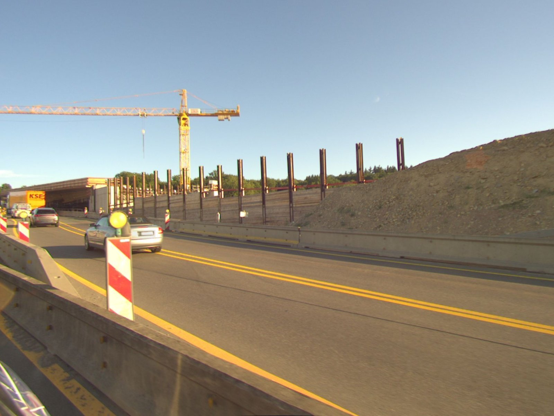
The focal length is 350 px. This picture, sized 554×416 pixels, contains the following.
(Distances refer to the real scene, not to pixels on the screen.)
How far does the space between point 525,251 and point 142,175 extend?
144 ft

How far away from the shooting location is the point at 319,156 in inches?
1049

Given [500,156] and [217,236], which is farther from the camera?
[217,236]

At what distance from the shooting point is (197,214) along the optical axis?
36916 mm

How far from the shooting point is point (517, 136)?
58.2 ft

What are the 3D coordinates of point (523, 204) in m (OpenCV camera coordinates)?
(9.34, -0.13, 12.90)

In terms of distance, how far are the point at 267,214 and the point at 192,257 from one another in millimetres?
18928

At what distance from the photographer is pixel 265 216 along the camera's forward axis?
30306mm

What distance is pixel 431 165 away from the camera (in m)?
18.0

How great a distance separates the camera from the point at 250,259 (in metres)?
10.8

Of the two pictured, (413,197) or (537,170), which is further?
(413,197)

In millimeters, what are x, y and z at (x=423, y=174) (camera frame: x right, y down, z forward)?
(7626, -1668, 17862)

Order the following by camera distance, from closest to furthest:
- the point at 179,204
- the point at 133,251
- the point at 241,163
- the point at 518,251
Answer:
the point at 518,251 < the point at 133,251 < the point at 241,163 < the point at 179,204

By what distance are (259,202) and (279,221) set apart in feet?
9.13

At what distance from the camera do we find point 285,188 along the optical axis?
95.7ft

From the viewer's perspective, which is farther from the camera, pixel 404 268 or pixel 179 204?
pixel 179 204

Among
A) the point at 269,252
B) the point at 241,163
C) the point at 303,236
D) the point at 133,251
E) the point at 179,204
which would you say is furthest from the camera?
the point at 179,204

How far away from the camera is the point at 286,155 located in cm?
2867

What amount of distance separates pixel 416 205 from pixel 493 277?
8.66m

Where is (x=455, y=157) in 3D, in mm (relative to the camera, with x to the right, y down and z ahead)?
(9158, -2496, 17599)

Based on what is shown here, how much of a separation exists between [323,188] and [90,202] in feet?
152

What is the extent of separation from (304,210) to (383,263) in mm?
17871

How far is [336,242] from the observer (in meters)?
12.4
